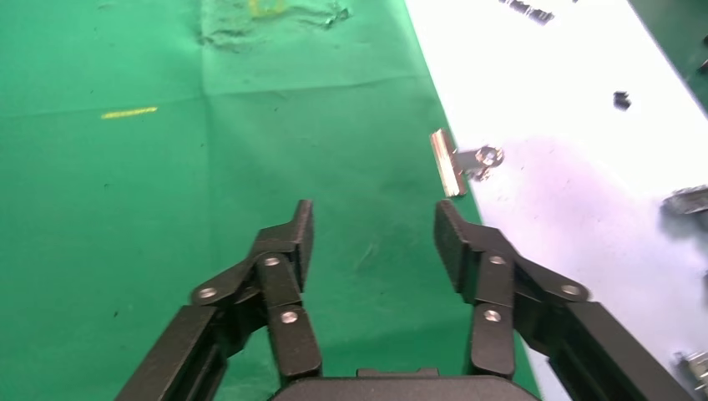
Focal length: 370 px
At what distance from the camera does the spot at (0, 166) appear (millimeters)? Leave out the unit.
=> 320
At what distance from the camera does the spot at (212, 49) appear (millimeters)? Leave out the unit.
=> 391
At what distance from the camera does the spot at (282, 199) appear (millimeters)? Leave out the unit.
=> 322
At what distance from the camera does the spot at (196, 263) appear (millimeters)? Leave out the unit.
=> 297
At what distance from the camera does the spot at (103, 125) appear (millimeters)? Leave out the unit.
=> 345
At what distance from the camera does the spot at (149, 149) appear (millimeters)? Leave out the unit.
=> 338
